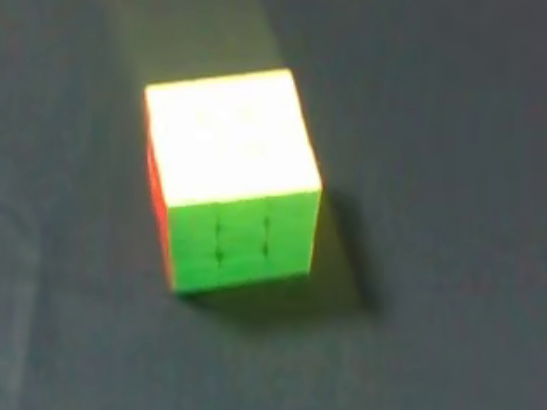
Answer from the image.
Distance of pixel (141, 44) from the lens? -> I'd estimate 493 mm.
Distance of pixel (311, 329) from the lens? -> I'd estimate 410 mm.
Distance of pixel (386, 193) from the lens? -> I'd estimate 452 mm.
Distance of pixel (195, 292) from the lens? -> I'd estimate 417 mm.
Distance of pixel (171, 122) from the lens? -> I'd estimate 386 mm.
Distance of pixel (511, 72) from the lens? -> I'd estimate 496 mm.
